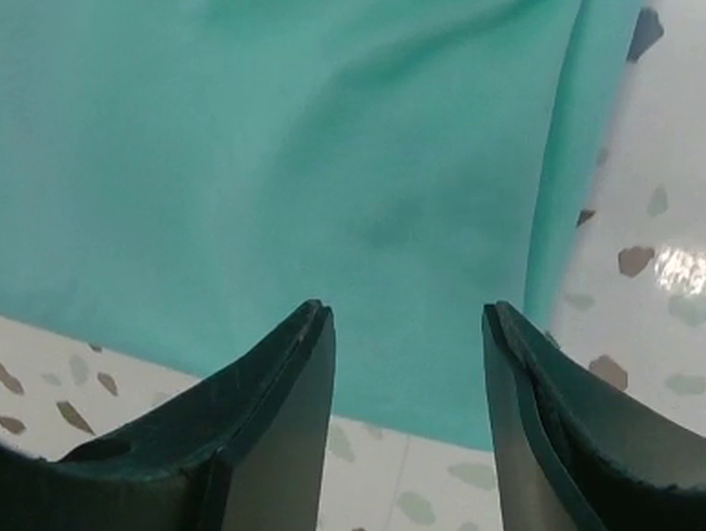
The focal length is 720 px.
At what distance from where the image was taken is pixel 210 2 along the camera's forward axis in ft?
0.653

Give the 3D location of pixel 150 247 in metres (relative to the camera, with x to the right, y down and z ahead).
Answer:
(-0.066, -0.006, 0.242)

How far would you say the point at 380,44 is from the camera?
18.5cm

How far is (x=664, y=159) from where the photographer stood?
0.188 meters

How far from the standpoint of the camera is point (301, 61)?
0.196 m

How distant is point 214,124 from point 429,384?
0.103m

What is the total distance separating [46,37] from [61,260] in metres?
0.076

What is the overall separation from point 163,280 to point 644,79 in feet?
0.533

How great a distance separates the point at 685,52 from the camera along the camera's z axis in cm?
17.7

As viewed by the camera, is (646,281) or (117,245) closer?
(646,281)

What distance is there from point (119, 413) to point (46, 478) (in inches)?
9.85

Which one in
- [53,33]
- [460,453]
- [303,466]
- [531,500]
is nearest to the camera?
[531,500]

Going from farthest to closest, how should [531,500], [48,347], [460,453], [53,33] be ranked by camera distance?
[48,347] → [460,453] → [53,33] → [531,500]

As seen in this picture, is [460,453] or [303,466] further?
[460,453]

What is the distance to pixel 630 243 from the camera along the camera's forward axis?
200 millimetres

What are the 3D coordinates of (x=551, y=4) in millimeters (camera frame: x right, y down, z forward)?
(49, -65, 171)

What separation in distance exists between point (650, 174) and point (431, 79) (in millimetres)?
66

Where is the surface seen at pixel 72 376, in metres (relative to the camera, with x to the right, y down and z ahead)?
(-0.105, 0.041, 0.280)

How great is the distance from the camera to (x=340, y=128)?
199 mm

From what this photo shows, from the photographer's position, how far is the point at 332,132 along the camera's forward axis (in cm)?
20.0

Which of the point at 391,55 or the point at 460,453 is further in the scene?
the point at 460,453

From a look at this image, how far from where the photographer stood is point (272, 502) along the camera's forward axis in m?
0.089

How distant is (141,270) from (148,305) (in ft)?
0.041
